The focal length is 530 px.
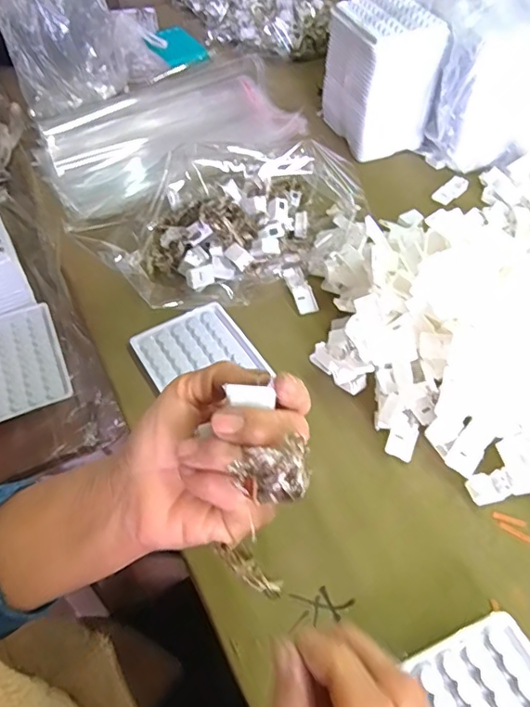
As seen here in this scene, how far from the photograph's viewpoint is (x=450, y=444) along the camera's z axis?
1.377 ft

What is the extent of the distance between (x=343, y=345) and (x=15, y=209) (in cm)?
46.0

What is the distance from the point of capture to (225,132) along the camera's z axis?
72.3 cm

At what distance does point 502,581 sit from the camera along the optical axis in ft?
1.258

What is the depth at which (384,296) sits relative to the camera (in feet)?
1.454

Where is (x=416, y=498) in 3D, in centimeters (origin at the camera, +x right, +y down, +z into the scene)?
(11.1, 10.5, 41.7)

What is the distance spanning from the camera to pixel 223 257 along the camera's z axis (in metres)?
0.537

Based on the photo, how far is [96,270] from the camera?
0.525 m

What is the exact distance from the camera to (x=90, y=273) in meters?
0.531

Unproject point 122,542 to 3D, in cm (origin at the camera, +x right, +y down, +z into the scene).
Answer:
(-7.6, 9.8, 29.0)

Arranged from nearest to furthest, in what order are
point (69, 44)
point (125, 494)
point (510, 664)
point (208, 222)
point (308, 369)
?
point (125, 494)
point (510, 664)
point (308, 369)
point (208, 222)
point (69, 44)

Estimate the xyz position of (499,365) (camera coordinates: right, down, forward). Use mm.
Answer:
(180, 7, 427)

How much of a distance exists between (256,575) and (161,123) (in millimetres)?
637

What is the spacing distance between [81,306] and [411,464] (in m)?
0.336

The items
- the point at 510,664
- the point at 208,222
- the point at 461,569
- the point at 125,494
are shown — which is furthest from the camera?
the point at 208,222

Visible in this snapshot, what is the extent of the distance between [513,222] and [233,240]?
31.0 centimetres

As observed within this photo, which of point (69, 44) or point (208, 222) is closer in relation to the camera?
point (208, 222)

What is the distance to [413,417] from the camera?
44.3 cm

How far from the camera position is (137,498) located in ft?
0.940

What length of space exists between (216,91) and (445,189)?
36.1 centimetres

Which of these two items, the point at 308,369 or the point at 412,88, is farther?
the point at 412,88

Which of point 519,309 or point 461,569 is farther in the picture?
point 519,309

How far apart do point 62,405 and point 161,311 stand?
0.128 metres
